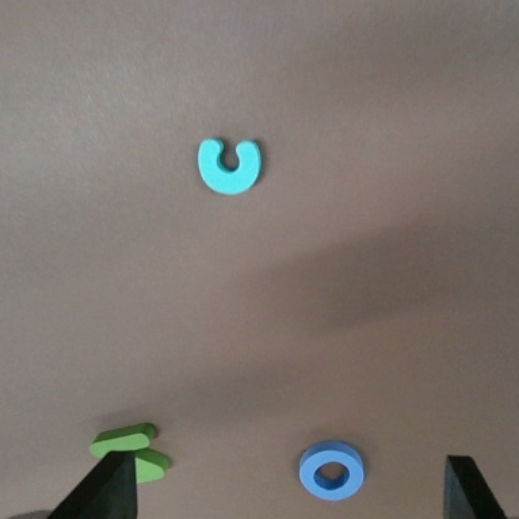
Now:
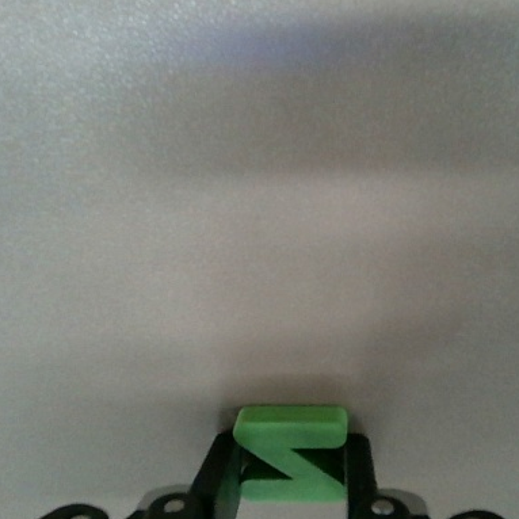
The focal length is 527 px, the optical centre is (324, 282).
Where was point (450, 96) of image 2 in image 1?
[130, 261]
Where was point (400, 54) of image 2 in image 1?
[98, 249]
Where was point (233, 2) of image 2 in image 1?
[15, 246]
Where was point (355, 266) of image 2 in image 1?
[121, 350]
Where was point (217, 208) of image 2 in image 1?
[43, 337]
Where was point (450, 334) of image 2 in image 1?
[185, 372]
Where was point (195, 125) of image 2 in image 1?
[19, 302]
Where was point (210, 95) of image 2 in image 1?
[20, 288]
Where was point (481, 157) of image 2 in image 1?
[158, 285]
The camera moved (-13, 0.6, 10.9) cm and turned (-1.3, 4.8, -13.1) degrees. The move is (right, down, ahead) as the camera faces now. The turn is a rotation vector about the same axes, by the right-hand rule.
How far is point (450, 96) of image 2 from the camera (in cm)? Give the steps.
Same point in image 1: (130, 261)
Lens distortion: small
With the camera's turn undone = (130, 261) rotated by (1.3, -4.8, 13.1) degrees = (90, 198)
Disparity in x = 90 - 450 = -360 px
Pixels from centre = 90 - 324 = -234 px
Depth = (focal length * move right - pixels from centre * move ahead) / disparity = (527 * (-13) - (-234) * 10.9) / (-360) = (-6851 - (-2550.6)) / (-360) = -4300.4 / (-360) = 11.9 cm
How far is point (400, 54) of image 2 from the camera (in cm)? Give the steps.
Same point in image 1: (98, 249)
Lens distortion: small
With the camera's turn undone = (98, 249) rotated by (1.3, -4.8, 13.1) degrees = (59, 178)
Disparity in x = 59 - 400 = -341 px
Pixels from centre = 59 - 324 = -265 px
Depth = (focal length * move right - pixels from centre * move ahead) / disparity = (527 * (-13) - (-265) * 10.9) / (-341) = (-6851 - (-2888.5)) / (-341) = -3962.5 / (-341) = 11.6 cm
